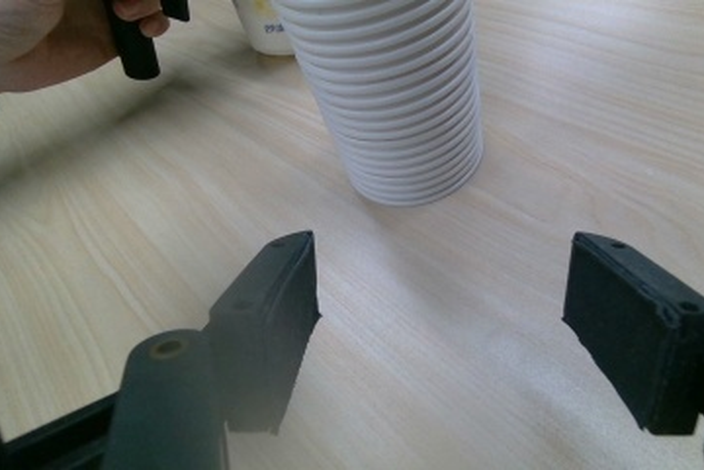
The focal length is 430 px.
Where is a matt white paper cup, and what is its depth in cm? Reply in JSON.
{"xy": [386, 53], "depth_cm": 14.2}
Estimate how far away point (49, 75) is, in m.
0.268
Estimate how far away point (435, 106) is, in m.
0.164
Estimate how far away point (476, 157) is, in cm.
20.4
